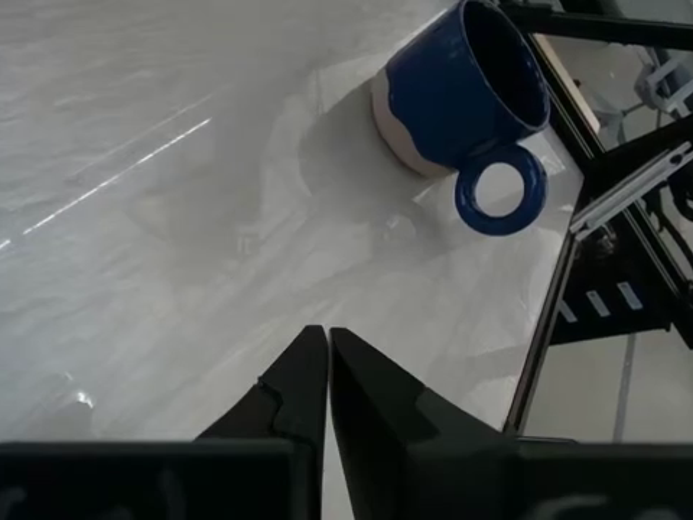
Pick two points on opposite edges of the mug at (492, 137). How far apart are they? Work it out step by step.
Real span ≈ 14.9 cm
Edge pixels: (414, 39), (543, 201)
Apparent span = √((543 − 414)² + (201 − 39)²) = 207 px
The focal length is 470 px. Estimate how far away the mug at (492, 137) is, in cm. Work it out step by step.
Distance from the camera = focal length × real span / apparent span = 470 × 14.9 / 207 = 33.8 cm
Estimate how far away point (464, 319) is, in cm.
37.4
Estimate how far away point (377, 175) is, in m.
0.355
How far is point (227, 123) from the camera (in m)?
0.282
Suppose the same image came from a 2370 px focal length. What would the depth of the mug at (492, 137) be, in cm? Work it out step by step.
Distance from the camera = focal length × real span / apparent span = 2370 × 14.9 / 207 = 170.6 cm
